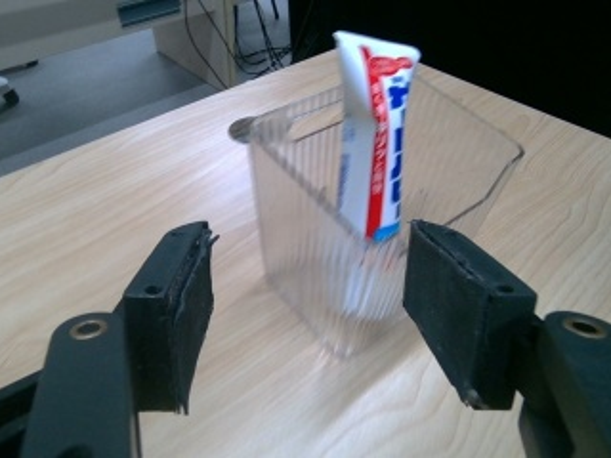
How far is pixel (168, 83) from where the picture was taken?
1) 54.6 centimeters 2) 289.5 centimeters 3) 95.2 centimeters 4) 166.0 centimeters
4) 166.0 centimeters
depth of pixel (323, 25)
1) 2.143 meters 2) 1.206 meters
2) 1.206 meters
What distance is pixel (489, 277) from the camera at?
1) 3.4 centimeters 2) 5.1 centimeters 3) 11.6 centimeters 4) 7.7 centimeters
4) 7.7 centimeters
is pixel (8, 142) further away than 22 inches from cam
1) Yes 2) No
1) Yes
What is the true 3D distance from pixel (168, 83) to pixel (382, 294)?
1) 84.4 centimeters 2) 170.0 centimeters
2) 170.0 centimeters
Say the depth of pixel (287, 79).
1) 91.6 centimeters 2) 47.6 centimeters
2) 47.6 centimeters
